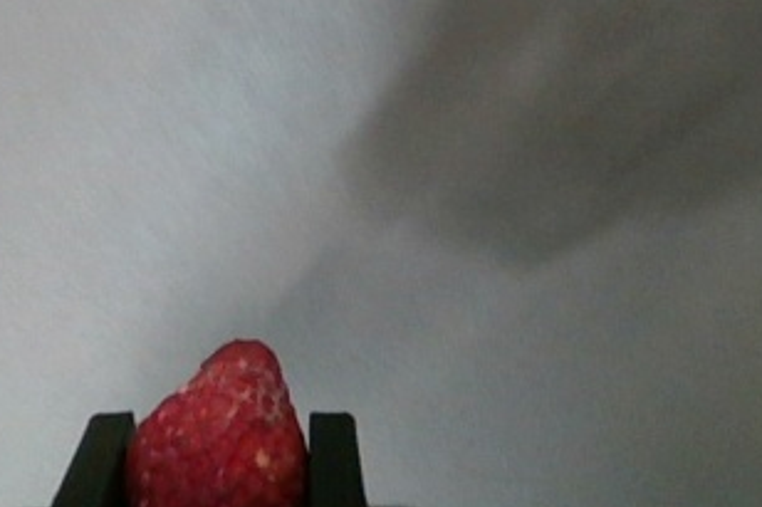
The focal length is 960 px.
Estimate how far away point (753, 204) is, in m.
0.164
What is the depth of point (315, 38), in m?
0.180
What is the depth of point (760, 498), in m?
0.190
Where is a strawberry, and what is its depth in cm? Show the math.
Pixel: (216, 458)
Edges: (127, 471), (305, 471)
Size in pixels = 305 - 127 = 178 px
Real size ~ 2.6 cm
Depth = focal length * real size / size in pixels = 960 * 2.6 / 178 = 14.0 cm
